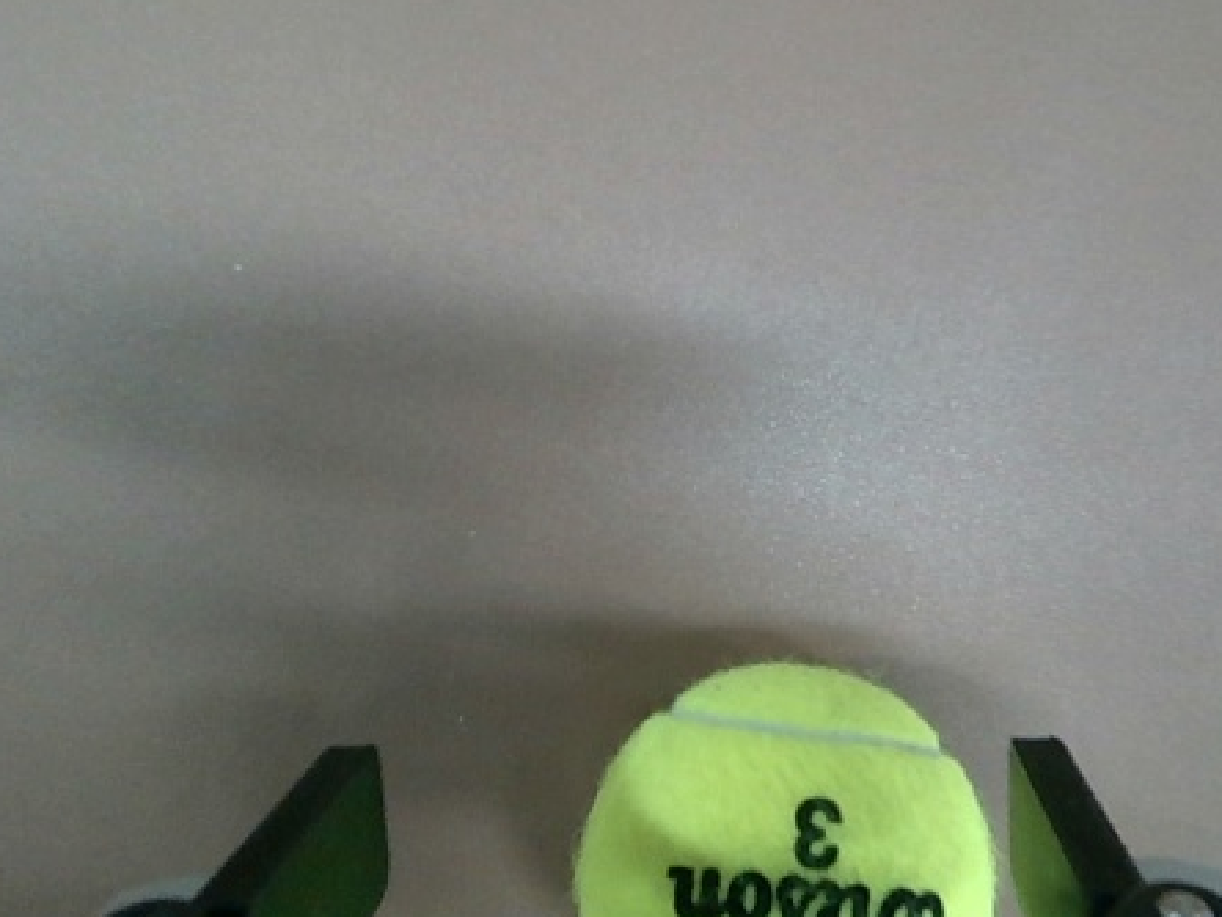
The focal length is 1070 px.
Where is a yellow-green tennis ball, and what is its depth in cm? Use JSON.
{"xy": [783, 879], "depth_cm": 15.1}
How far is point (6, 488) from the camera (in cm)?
18.9
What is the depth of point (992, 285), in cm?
21.5
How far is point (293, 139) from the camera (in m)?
0.199
